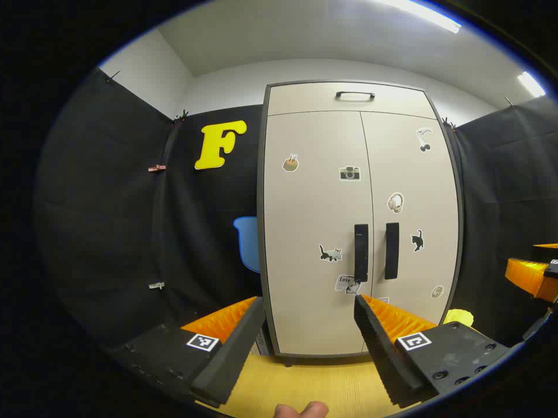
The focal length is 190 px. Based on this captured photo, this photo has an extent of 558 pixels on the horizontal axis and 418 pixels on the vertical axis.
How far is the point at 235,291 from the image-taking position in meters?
0.85

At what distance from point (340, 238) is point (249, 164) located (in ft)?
2.13

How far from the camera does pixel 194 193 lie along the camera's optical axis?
89.0 centimetres

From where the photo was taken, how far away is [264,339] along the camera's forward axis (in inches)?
20.73

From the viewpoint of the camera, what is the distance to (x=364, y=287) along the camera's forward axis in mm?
375

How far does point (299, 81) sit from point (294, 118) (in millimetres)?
190

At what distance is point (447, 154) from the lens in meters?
0.34

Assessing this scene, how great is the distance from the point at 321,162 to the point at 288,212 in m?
0.15

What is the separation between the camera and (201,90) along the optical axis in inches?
39.11

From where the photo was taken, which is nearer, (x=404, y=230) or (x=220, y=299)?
(x=404, y=230)

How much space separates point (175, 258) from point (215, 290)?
0.29 m

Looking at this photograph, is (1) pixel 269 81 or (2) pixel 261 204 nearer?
(2) pixel 261 204

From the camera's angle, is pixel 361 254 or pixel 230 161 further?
pixel 230 161

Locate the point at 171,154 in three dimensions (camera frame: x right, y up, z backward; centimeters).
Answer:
(-62.9, 35.0, -89.5)

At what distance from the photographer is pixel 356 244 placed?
35.5 cm

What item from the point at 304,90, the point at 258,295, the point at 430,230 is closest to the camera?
the point at 430,230

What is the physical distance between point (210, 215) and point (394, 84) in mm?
999

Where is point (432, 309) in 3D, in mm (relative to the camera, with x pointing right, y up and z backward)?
(419, -332, -313)

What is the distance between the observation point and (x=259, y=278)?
0.84m

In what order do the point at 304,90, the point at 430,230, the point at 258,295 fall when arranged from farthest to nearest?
the point at 258,295, the point at 304,90, the point at 430,230

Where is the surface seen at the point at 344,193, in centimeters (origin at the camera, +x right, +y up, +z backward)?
(14.9, 4.2, -40.2)

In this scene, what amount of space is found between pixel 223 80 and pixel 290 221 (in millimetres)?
1302

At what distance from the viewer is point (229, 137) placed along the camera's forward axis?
35.67 inches
